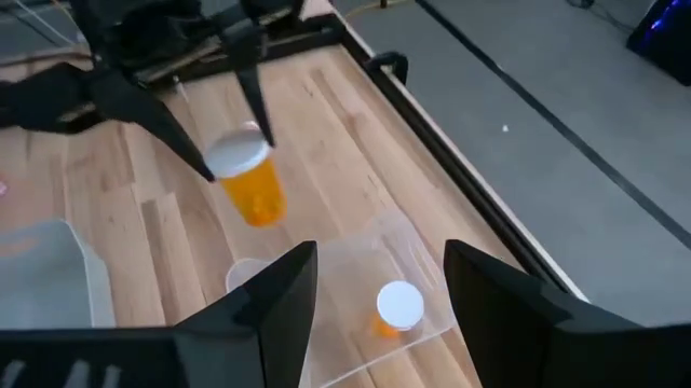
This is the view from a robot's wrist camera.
Question: Looking at the gripper, is the orange medicine bottle @ (251, 182) off to its left or its right?
Answer: left

Question: Teleop check — nudging the hand 91mm forward, would it still be short of the orange medicine bottle @ (251, 182)?
Answer: yes

